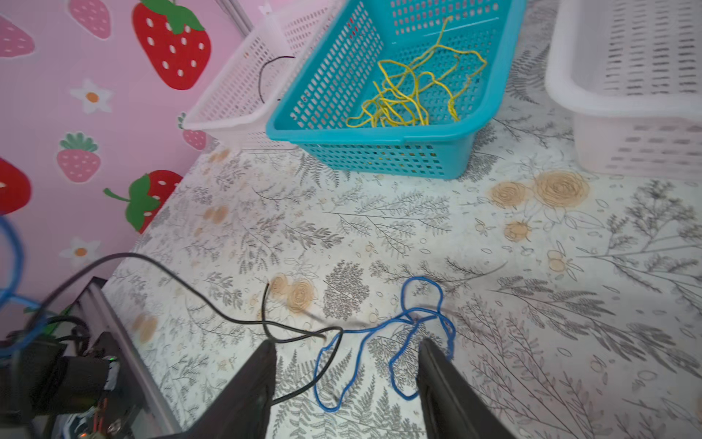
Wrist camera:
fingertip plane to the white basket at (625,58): 22.9 cm
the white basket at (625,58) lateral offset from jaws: 29.1 cm to the right
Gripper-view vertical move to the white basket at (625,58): Up
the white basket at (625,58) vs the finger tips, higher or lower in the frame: Higher
